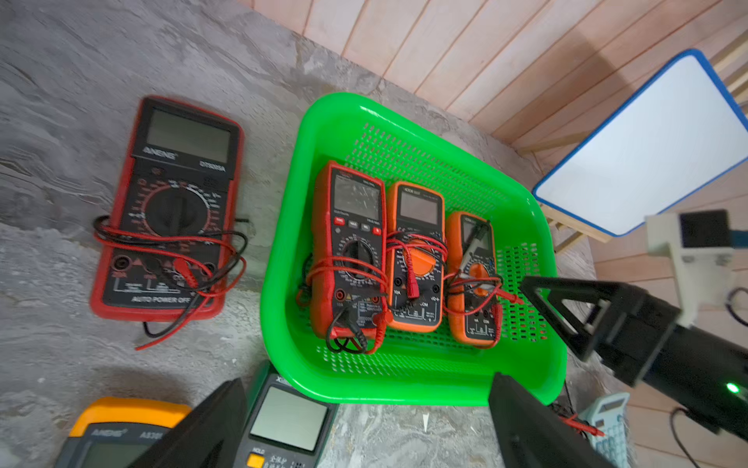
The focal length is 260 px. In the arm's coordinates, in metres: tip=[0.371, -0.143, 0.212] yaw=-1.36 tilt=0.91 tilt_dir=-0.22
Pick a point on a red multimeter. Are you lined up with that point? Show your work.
Red multimeter: pixel (349, 226)
Spot straight below the gripper: (295, 363)
Error right in the picture ≈ 0.050 m
Error up in the picture ≈ 0.115 m
Picture right, in the arm's axes = (cos(yaw), sin(yaw)) = (cos(-1.36), sin(-1.36)) = (0.209, -0.978)
Picture up, in the arm's axes = (-sin(yaw), cos(yaw)) = (0.978, 0.209)
Move = error right * picture right + error up * picture up = 0.050 * (0.209, -0.978) + 0.115 * (0.978, 0.209) = (0.123, -0.025) m
Target = tip + move = (0.371, -0.143) + (0.123, -0.025) = (0.494, -0.168) m
Length of the move = sqrt(0.123^2 + (-0.025)^2) = 0.126 m
Lined up (within 0.02 m)? 0.126 >= 0.02, so no
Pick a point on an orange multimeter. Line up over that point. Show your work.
Orange multimeter: pixel (414, 270)
Spot straight below the gripper: (295, 363)
Error right in the picture ≈ 0.140 m
Error up in the picture ≈ 0.085 m
Picture right, in the arm's axes = (cos(yaw), sin(yaw)) = (cos(-1.36), sin(-1.36)) = (0.209, -0.978)
Picture up, in the arm's axes = (-sin(yaw), cos(yaw)) = (0.978, 0.209)
Move = error right * picture right + error up * picture up = 0.140 * (0.209, -0.978) + 0.085 * (0.978, 0.209) = (0.112, -0.119) m
Target = tip + move = (0.371, -0.143) + (0.112, -0.119) = (0.483, -0.262) m
Length of the move = sqrt(0.112^2 + (-0.119)^2) = 0.163 m
Lined up to begin with (within 0.02 m)? 0.163 >= 0.02, so no
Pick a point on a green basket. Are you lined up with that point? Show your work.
Green basket: pixel (422, 369)
Spot straight below the gripper: (295, 363)
Error right in the picture ≈ 0.132 m
Error up in the picture ≈ -0.012 m
Picture right, in the arm's axes = (cos(yaw), sin(yaw)) = (cos(-1.36), sin(-1.36)) = (0.209, -0.978)
Picture up, in the arm's axes = (-sin(yaw), cos(yaw)) = (0.978, 0.209)
Move = error right * picture right + error up * picture up = 0.132 * (0.209, -0.978) + (-0.012) * (0.978, 0.209) = (0.016, -0.132) m
Target = tip + move = (0.371, -0.143) + (0.016, -0.132) = (0.387, -0.275) m
Length of the move = sqrt(0.016^2 + (-0.132)^2) = 0.133 m
Lined up (within 0.02 m)? 0.133 >= 0.02, so no
